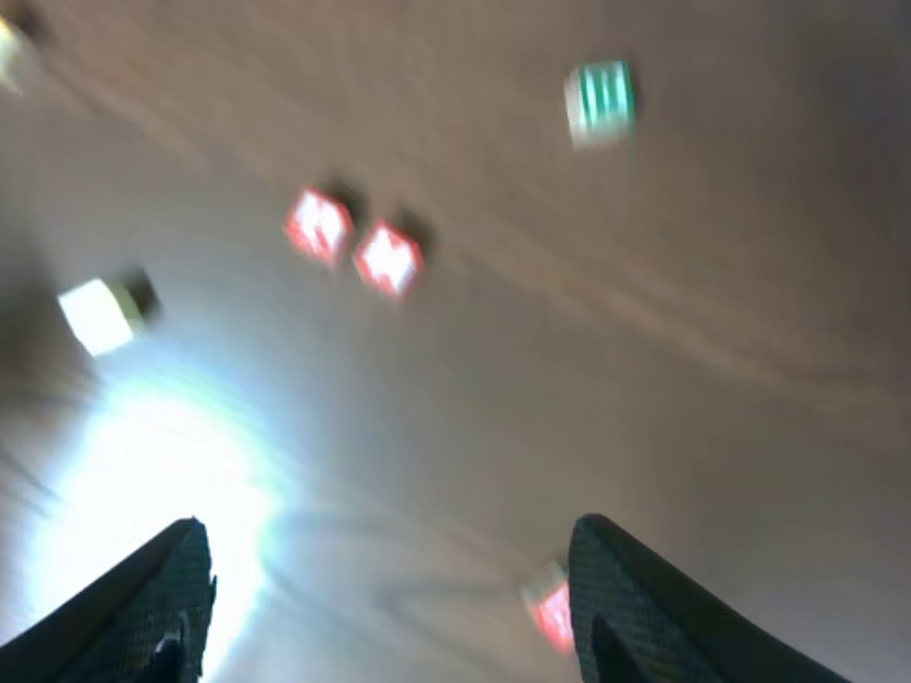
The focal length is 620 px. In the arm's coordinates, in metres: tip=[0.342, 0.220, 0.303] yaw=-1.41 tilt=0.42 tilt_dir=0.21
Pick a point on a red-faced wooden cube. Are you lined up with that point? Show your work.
Red-faced wooden cube: pixel (390, 253)
Where the gripper would land: (394, 389)
Gap right in the image ≈ -0.002 m
Gap up in the image ≈ 0.085 m
Image right, in the arm's axes = (cos(yaw), sin(yaw)) = (cos(-1.41), sin(-1.41)) = (0.160, -0.987)
Image up, in the arm's axes = (-sin(yaw), cos(yaw)) = (0.987, 0.160)
Move = gap right · image right + gap up · image up = -0.002 · (0.160, -0.987) + 0.085 · (0.987, 0.160) = (0.084, 0.016) m
Goal = tip + move = (0.342, 0.220) + (0.084, 0.016) = (0.426, 0.236) m
Distance to move = √(0.084² + 0.016²) = 0.086 m
Lined up (within 0.02 m)? 0.086 ≥ 0.02, so no
